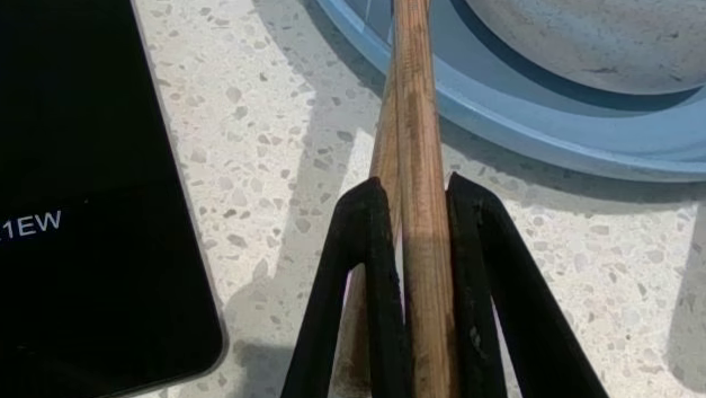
From the lens, the spot at pixel <163, 315> is about 0.161 meters away.
A string stretched from the spot at pixel <124, 125> to the spot at pixel <161, 23> would measure 0.043 meters.
The camera sees the spot at pixel <161, 23> at a depth of 0.214 meters.
